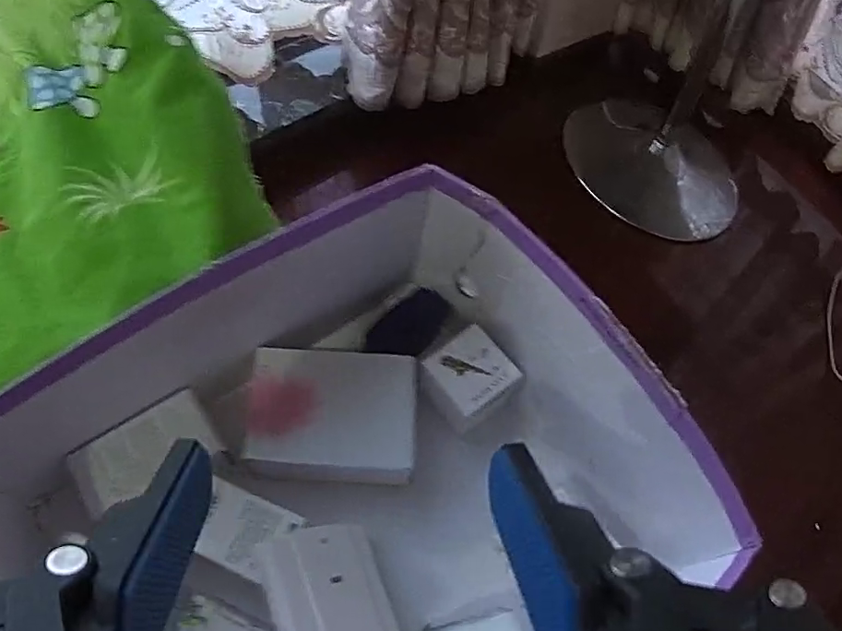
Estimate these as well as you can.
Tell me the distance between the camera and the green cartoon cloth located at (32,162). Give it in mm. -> 293 mm.
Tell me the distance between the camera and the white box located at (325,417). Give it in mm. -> 295 mm.
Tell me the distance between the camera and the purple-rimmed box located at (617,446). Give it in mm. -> 253 mm.
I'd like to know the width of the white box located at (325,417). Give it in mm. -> 88 mm.
